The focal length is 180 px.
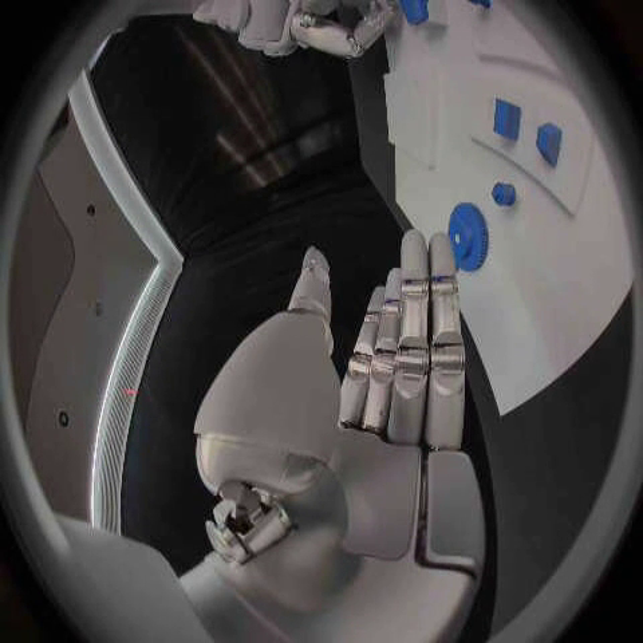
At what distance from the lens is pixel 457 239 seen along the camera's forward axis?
145mm

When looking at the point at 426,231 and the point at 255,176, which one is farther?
the point at 255,176

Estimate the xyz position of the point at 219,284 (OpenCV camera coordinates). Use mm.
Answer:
(-737, -214, 1168)

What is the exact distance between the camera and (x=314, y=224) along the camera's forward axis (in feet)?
3.435

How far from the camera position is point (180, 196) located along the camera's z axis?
1.142 meters

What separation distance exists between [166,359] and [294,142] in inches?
60.78

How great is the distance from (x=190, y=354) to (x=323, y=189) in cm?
124.1

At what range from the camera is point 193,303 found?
1221 mm

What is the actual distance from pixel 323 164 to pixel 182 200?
1.219 metres

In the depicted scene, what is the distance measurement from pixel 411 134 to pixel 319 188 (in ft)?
3.556

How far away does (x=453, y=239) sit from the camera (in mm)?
152

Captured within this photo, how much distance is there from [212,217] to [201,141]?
552mm

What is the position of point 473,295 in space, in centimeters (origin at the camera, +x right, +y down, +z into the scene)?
(16.6, -2.4, 16.1)

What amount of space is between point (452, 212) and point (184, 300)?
5.765 feet

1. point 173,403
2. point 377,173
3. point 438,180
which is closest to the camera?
point 438,180

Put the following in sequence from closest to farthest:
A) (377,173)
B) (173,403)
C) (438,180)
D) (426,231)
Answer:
(438,180), (426,231), (377,173), (173,403)

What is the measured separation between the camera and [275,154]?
3.188 ft

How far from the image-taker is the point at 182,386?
0.948 metres

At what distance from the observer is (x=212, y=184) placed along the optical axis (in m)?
1.104

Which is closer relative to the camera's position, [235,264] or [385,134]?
[385,134]

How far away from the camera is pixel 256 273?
1.052 m

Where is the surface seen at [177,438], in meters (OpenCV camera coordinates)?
(-0.881, 0.565, 0.818)

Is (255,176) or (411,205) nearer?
(411,205)
